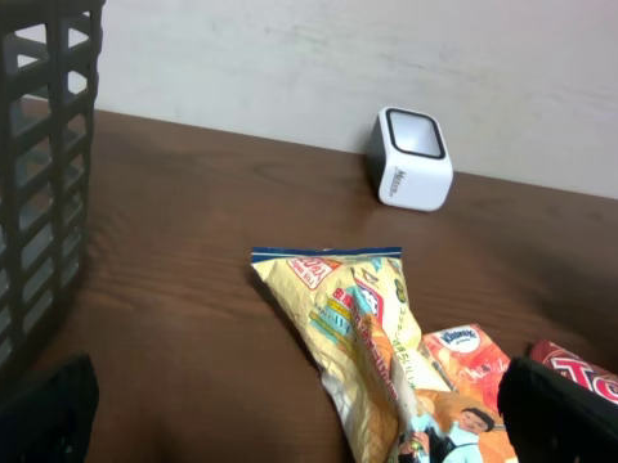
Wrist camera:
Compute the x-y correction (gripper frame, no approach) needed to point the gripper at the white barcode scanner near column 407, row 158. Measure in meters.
0.128 m to the right; 0.066 m down

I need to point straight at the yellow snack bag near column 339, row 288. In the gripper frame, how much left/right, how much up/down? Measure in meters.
0.028 m to the right; 0.087 m down

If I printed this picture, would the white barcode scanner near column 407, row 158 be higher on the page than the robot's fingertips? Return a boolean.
true

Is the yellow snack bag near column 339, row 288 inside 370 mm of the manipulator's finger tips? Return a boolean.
true

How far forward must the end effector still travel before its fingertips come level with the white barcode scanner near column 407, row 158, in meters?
approx. 0.408 m

